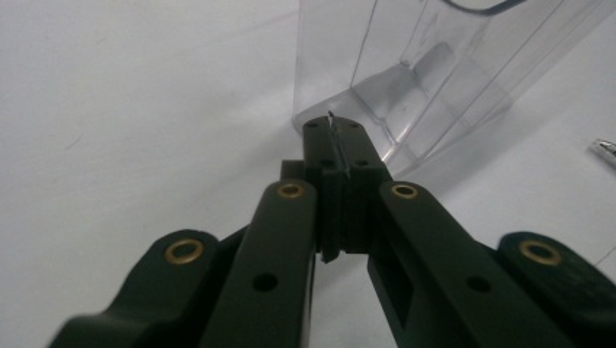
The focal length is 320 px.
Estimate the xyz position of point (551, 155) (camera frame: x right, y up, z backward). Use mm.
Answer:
(135, 10, -174)

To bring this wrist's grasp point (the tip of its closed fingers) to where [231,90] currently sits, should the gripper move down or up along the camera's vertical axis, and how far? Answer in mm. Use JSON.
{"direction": "up", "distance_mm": 41}

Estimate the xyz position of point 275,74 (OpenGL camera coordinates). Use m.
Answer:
(-0.019, 0.058, -0.182)

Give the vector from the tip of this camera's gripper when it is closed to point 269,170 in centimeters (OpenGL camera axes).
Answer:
(-2.3, -0.3, -4.6)

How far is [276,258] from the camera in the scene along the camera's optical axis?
60mm

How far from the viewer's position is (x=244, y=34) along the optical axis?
0.20 m

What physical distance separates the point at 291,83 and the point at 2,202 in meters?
0.14

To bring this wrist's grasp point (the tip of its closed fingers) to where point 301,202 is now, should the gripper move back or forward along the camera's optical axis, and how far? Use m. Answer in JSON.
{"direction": "back", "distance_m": 0.030}

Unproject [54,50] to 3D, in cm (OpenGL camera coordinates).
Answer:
(-14.1, 6.9, -17.4)

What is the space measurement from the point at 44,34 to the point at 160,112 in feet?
0.30

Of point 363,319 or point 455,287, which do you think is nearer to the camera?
point 455,287

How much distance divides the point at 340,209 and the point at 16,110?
171 mm

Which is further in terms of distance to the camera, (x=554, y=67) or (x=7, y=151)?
(x=554, y=67)

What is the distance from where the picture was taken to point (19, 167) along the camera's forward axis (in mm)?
141

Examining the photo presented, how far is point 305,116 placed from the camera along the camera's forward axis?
17.0 centimetres

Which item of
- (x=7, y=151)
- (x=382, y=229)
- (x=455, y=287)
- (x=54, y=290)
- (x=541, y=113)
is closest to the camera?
(x=455, y=287)

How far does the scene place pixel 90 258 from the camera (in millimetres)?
127

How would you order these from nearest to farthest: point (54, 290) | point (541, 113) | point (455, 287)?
point (455, 287)
point (54, 290)
point (541, 113)

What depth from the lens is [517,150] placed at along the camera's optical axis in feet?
0.57

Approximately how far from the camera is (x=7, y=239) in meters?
0.13

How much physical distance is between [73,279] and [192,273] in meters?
0.10

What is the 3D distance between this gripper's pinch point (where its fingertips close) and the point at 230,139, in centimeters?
6.9

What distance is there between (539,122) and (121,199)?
0.23 metres

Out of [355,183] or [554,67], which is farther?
[554,67]

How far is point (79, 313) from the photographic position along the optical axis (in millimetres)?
118

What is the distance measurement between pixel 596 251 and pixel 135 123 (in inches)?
9.19

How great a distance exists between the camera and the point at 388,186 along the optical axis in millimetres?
84
